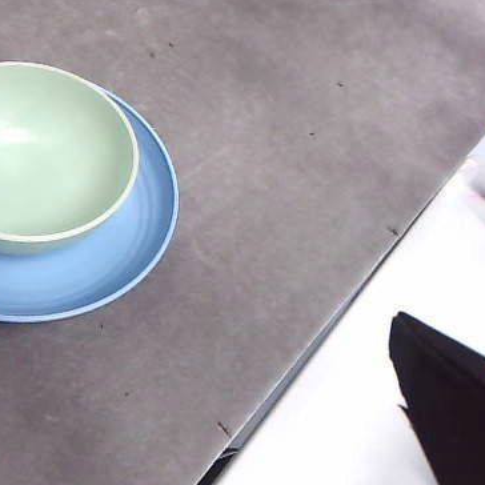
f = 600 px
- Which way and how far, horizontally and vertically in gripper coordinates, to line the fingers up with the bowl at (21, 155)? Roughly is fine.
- 11 cm left / 6 cm down
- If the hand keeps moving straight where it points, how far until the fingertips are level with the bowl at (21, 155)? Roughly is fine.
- 31 cm
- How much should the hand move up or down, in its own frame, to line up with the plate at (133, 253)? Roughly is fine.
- 11 cm down
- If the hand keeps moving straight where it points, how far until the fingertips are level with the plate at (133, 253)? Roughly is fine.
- 26 cm
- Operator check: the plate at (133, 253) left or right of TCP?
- Left
